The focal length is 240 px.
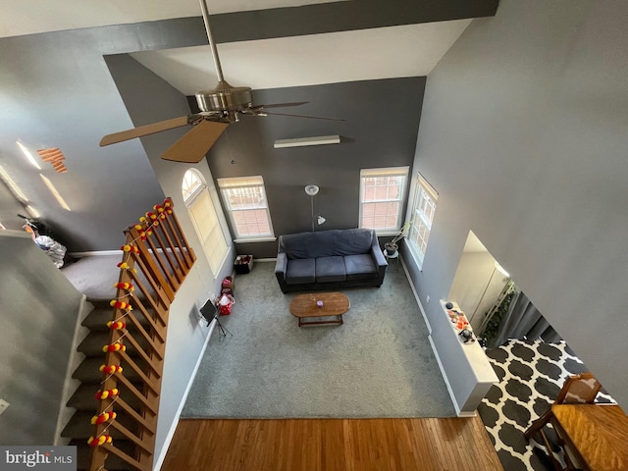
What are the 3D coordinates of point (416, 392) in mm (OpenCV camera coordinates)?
(1370, 2104, 3273)

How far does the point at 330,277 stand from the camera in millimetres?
4617

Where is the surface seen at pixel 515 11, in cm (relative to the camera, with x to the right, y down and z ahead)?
(158, -176, 192)

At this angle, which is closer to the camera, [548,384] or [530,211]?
[530,211]

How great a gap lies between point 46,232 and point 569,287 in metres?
5.80

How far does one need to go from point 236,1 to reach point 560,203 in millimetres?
2896

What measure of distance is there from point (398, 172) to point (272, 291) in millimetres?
3405

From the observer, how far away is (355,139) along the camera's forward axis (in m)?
4.31

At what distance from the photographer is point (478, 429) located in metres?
2.94

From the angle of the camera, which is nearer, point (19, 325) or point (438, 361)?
point (19, 325)

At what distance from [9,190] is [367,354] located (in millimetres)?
5420

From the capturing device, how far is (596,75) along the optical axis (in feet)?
4.58

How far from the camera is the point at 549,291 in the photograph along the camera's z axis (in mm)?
1750

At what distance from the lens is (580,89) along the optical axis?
4.87ft

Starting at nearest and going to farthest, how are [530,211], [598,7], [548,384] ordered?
[598,7] < [530,211] < [548,384]

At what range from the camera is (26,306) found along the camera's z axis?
227 centimetres

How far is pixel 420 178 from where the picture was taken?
424 cm

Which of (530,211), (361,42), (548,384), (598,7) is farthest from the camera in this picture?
(548,384)

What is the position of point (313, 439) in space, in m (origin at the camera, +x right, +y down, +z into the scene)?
(-0.01, 2.45, 2.95)

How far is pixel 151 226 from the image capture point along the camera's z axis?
8.89ft

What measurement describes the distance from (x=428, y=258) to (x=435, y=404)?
200cm

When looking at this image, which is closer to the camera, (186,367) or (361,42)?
(361,42)

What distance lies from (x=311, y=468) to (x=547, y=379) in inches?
132
